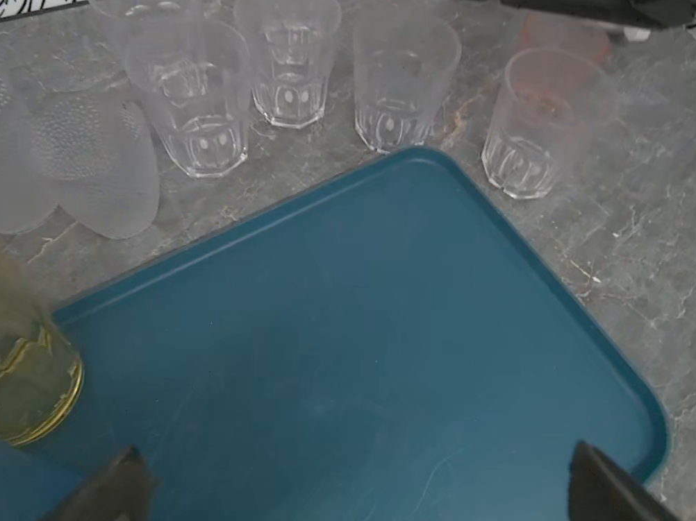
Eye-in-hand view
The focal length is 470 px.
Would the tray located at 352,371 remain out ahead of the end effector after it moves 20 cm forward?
No.
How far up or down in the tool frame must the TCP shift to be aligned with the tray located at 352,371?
Down: 13.8 cm.
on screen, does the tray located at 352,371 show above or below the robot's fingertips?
Above.
